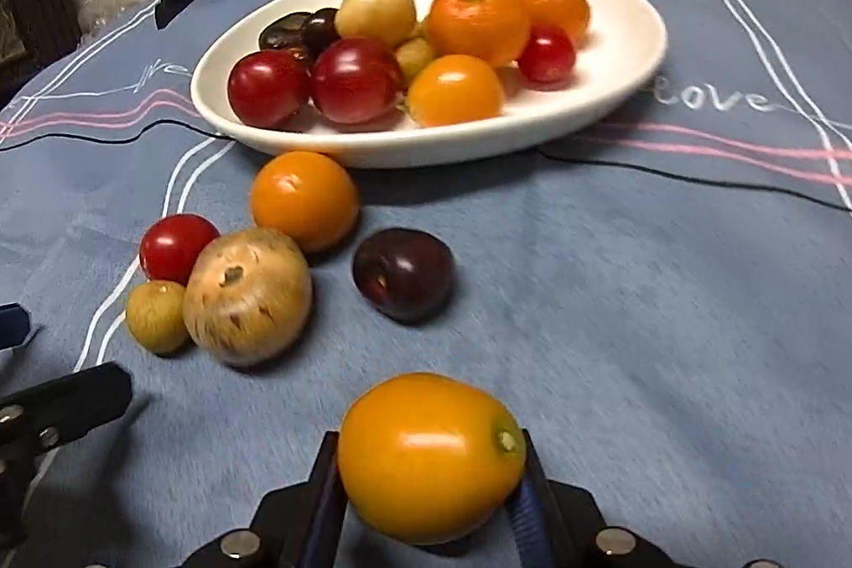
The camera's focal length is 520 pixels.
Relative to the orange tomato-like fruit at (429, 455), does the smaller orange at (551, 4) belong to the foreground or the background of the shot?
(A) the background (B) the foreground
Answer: (A)
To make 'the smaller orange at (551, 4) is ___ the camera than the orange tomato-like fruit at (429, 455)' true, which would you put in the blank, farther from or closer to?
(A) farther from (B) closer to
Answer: (A)
